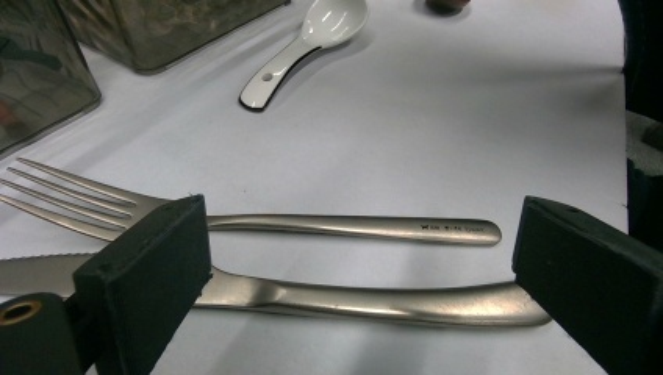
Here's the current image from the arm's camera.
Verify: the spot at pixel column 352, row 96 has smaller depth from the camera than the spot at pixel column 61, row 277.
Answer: no
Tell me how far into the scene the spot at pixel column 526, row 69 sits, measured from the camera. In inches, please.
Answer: roughly 10.0 in
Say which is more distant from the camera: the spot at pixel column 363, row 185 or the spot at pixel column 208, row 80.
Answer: the spot at pixel column 208, row 80
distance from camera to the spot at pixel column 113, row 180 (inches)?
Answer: roughly 5.9 in
